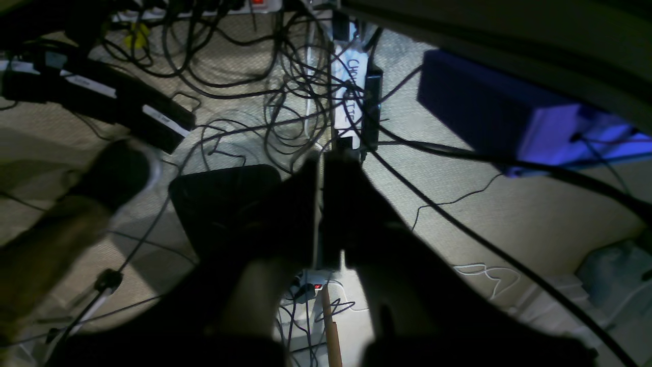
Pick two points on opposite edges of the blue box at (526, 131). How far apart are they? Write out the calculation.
Physical size: about 3.6 cm
Edges: (517, 158), (543, 88)
Apparent size = sqrt((543 - 517)^2 + (158 - 88)^2) = 75 px
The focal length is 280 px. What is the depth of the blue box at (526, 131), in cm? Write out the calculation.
Distance from the camera = focal length * physical size / apparent size = 280 * 3.6 / 75 = 13.4 cm
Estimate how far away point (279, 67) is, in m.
0.631
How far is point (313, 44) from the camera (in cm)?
60.6
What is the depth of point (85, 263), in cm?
87.7
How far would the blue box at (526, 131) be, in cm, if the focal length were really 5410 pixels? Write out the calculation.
Distance from the camera = focal length * physical size / apparent size = 5410 * 3.6 / 75 = 259.7 cm
